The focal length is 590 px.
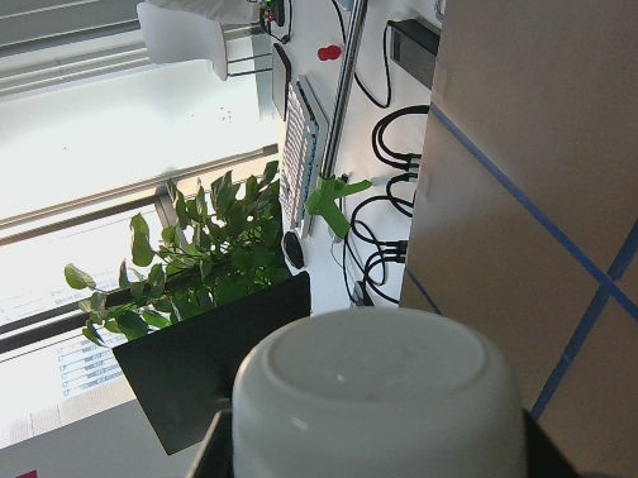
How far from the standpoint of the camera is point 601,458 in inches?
19.07

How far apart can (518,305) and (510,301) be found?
11 mm

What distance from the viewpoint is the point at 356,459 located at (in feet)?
0.340

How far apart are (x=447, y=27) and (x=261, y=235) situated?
2388mm

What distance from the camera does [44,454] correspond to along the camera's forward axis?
2.344 meters

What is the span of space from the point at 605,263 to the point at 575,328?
76mm

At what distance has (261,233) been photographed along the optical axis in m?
2.835

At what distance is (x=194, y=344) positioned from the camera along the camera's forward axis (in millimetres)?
921

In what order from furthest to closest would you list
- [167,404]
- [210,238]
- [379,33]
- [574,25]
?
[210,238]
[167,404]
[379,33]
[574,25]

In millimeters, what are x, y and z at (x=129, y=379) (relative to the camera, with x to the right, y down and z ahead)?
(-292, 218, 919)

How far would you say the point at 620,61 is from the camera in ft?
1.116

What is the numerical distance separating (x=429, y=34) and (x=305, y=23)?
15.29 inches

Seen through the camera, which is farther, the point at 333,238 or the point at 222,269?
the point at 222,269

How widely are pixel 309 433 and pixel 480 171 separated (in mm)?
442

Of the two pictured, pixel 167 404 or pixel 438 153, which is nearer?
pixel 438 153

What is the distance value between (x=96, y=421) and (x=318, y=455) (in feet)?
8.442

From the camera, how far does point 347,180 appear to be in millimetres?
988

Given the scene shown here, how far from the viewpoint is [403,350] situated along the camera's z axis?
12.5 centimetres

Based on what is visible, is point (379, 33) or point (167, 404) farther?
point (167, 404)

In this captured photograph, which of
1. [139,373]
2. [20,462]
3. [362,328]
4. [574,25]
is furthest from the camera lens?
[20,462]

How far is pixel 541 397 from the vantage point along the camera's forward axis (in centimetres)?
54.0

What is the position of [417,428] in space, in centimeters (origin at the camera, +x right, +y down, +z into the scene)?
(1.7, 3.4, 10.5)

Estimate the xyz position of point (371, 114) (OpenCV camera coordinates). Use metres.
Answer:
(0.075, -0.177, 0.827)
